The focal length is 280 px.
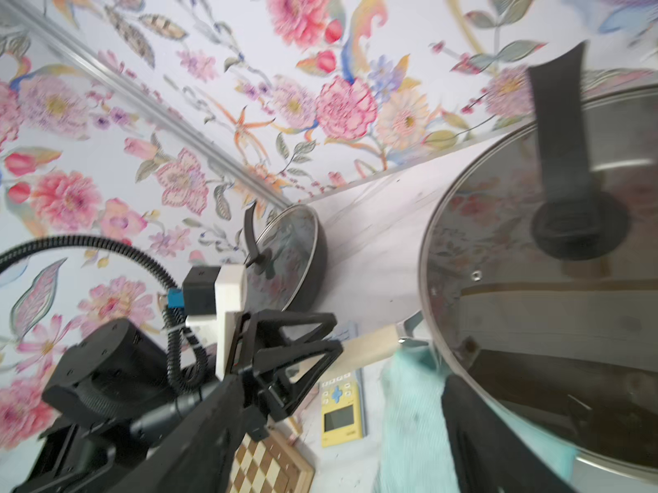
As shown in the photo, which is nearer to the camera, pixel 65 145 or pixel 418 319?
pixel 418 319

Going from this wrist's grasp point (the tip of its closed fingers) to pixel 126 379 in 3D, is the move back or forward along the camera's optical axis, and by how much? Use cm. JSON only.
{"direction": "forward", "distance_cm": 13.4}

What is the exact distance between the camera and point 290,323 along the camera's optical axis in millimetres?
291

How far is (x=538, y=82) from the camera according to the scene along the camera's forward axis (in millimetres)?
221

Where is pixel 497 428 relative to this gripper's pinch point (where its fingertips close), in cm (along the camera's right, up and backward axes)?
(3.9, 0.3, 2.6)

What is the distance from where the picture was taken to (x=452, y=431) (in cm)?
8.7

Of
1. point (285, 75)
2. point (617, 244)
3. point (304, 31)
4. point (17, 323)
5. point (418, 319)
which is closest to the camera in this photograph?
point (617, 244)

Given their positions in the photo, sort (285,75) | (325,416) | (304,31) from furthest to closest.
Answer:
(285,75), (304,31), (325,416)

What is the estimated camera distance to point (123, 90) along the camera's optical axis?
711 millimetres

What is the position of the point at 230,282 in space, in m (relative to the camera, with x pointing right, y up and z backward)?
(-0.079, -0.026, -0.228)

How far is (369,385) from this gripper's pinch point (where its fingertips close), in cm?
35.4

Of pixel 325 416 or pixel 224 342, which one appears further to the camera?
pixel 325 416

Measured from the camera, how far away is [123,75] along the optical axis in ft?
2.299

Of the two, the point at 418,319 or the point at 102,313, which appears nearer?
the point at 418,319

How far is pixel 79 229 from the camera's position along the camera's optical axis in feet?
2.166

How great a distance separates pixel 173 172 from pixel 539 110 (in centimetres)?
84.0

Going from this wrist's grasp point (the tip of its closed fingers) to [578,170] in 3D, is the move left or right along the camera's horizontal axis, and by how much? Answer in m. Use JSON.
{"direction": "right", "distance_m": 0.183}

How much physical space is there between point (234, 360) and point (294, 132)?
0.552 metres

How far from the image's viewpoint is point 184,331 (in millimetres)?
247

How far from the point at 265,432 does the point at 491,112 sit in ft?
1.810

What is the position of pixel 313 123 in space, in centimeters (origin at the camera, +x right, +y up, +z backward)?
(-3.4, 26.7, -63.2)

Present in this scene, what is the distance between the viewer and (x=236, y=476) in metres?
0.501

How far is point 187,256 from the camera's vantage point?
796mm

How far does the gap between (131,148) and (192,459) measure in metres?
0.867

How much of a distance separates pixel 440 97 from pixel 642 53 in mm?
257

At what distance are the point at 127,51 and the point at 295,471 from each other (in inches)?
33.76

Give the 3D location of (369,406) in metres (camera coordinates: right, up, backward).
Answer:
(0.059, -0.213, -0.400)
